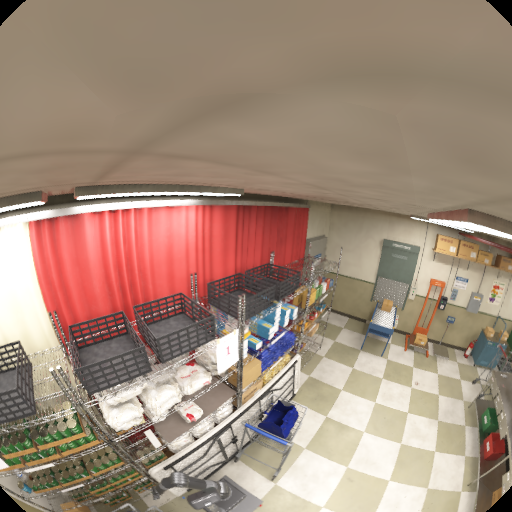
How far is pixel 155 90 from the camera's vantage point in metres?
0.109

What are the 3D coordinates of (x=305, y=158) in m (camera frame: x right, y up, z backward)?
(0.093, 0.182, -0.352)

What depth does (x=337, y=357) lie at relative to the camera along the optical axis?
3.589 m

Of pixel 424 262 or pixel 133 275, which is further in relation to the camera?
pixel 424 262

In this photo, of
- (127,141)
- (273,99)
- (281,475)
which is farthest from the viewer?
(281,475)

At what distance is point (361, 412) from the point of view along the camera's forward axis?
224.9 cm

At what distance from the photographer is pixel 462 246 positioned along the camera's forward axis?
8.937ft

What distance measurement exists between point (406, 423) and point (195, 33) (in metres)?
3.951

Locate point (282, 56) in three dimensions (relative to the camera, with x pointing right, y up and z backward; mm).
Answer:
(15, 111, -77)

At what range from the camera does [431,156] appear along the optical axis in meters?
0.174

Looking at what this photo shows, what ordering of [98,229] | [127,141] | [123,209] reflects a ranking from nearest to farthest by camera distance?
[127,141]
[98,229]
[123,209]

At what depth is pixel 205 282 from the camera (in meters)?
2.108

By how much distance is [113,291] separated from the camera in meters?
1.327

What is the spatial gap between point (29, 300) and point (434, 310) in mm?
6344

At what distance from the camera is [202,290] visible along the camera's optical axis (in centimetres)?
206.7

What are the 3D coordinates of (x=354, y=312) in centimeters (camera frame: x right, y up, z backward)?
(261.7, -150.1, -495.0)

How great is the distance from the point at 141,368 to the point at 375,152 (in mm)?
1289

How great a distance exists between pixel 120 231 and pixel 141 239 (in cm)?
19.4

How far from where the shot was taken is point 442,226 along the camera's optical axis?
10.592ft

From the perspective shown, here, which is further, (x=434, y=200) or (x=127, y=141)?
(x=434, y=200)

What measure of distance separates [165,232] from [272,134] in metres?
1.590

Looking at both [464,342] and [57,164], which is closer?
[57,164]

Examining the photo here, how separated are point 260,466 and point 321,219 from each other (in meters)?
4.697
